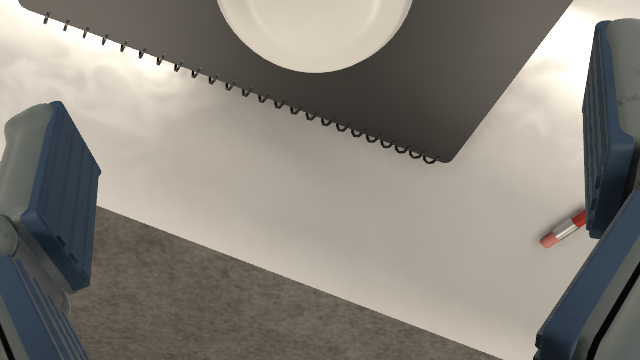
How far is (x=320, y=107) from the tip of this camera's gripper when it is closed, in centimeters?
13.4

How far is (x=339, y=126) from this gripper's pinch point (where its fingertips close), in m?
0.155

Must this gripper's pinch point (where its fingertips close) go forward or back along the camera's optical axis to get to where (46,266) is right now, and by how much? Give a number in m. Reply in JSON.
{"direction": "back", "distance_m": 0.021}

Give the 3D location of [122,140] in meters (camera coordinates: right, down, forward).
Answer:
(-0.105, -0.021, 0.290)

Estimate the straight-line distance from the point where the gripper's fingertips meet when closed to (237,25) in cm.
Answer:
5.9

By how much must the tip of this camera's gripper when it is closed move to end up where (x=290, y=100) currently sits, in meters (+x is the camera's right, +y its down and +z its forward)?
(-0.014, -0.021, 0.130)

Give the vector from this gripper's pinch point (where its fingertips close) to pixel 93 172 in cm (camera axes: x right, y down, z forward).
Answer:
(-5.6, 1.4, 0.9)

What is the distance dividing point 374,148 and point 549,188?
10.2cm

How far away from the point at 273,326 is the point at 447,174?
151.2 centimetres

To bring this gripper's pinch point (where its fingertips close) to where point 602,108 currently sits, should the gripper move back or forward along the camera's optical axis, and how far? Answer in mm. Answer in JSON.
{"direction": "back", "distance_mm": 32}

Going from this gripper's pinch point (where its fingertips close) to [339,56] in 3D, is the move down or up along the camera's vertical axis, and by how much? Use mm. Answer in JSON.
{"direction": "up", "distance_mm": 23}

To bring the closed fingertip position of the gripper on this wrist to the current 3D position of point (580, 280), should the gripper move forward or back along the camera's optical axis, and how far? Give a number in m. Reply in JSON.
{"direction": "back", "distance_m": 0.059}

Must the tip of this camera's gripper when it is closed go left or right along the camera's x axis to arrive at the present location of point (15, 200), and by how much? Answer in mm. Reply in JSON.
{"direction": "left", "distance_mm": 55}

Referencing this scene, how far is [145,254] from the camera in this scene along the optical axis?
1513 millimetres

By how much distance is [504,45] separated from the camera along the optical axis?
23.5 cm

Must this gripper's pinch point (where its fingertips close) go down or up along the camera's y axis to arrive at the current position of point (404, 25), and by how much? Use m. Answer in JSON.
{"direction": "up", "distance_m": 0.049}

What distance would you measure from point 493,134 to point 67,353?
244mm

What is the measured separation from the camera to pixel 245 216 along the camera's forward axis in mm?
325

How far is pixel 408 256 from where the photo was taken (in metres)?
0.344

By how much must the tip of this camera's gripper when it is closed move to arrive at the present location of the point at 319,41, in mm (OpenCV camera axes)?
(0, -26, 42)
